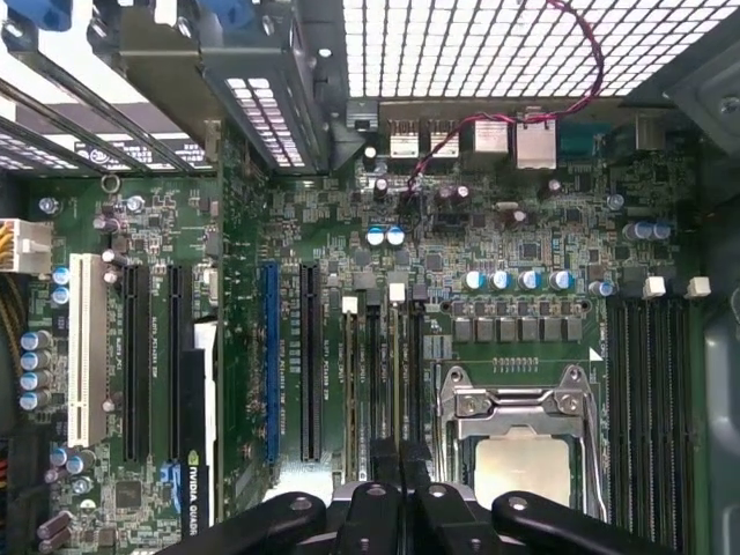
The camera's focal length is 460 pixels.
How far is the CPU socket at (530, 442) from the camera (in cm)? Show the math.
Real size ≈ 7.5 cm
Endpoints: (435, 443), (598, 442)
Size in pixels = √((598 − 435)² + (443 − 442)²) = 163 px
Distance from the camera = focal length × real size / size in pixels = 460 × 7.5 / 163 = 21.2 cm
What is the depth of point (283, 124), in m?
0.16
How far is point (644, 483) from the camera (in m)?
0.21
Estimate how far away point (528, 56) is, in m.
0.15
